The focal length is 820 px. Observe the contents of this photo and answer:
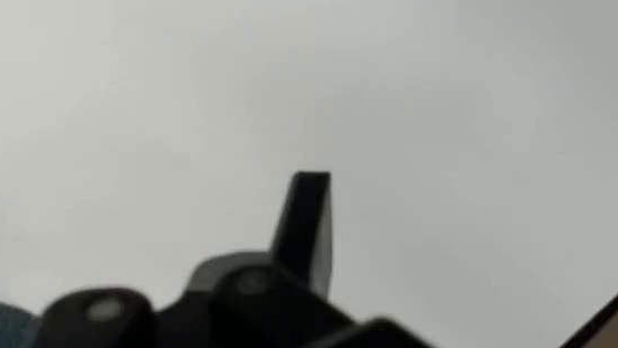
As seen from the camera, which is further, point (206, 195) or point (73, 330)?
point (206, 195)

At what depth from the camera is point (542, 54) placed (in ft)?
1.427

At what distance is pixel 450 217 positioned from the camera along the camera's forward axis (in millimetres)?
478

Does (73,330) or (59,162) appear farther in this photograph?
(59,162)

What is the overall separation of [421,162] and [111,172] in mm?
181

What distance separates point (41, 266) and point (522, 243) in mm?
290

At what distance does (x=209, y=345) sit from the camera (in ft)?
0.379

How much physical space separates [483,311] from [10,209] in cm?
28.9

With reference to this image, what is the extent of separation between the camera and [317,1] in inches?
17.31

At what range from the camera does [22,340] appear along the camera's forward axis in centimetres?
52.7

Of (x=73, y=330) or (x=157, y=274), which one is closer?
(x=73, y=330)

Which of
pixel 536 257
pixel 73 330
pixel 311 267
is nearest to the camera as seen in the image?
pixel 73 330

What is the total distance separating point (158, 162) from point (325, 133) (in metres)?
0.099

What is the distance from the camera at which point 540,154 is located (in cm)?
45.7

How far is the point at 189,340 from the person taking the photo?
0.116m

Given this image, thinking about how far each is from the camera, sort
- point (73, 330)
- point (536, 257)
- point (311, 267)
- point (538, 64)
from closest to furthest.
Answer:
point (73, 330) → point (311, 267) → point (538, 64) → point (536, 257)

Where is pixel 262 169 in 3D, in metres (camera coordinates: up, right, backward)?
(0.003, -0.026, -0.480)

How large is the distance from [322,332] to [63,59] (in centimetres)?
39.9

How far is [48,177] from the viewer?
49.8 cm

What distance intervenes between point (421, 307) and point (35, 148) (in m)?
0.246

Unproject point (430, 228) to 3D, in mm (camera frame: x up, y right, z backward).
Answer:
(-32, 72, -482)

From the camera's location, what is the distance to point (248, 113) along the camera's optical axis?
0.468 metres

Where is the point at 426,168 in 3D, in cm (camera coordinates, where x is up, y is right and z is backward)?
(0.3, 6.8, -46.8)
